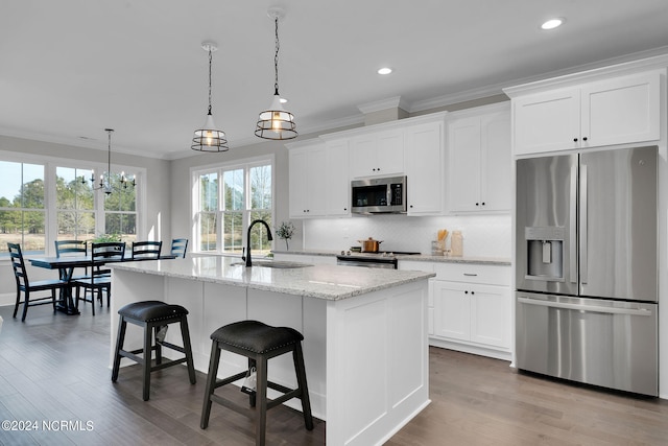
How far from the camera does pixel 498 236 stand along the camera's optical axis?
14.0 ft

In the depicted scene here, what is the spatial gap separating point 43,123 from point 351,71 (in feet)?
15.8

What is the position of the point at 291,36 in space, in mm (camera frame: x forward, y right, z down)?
(3131, -335, -1481)

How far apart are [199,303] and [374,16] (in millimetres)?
2629

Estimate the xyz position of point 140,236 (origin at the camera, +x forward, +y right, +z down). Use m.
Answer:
(7.79, -3.82, 0.27)

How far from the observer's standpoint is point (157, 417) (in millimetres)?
2521

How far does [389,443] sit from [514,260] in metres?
1.96

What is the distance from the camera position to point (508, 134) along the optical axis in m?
3.91

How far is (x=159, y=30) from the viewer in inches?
120

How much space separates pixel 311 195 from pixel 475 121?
2.37 meters

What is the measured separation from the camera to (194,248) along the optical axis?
7.71 meters

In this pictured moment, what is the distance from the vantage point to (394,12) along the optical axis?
2791 mm

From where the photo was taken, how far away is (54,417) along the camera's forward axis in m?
2.50

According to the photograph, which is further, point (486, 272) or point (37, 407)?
point (486, 272)

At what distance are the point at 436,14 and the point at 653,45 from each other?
1987 mm

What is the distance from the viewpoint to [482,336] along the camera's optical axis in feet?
12.4

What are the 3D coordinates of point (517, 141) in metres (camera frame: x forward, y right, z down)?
(3.47, 1.61, -0.72)

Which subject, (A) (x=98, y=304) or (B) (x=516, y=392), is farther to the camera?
(A) (x=98, y=304)

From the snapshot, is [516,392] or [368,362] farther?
[516,392]

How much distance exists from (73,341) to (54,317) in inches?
58.5

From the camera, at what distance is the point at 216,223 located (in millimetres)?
7387

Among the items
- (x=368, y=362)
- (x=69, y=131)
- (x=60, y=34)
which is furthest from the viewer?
(x=69, y=131)

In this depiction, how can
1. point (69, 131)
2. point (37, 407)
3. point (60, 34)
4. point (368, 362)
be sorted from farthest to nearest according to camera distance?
point (69, 131) → point (60, 34) → point (37, 407) → point (368, 362)
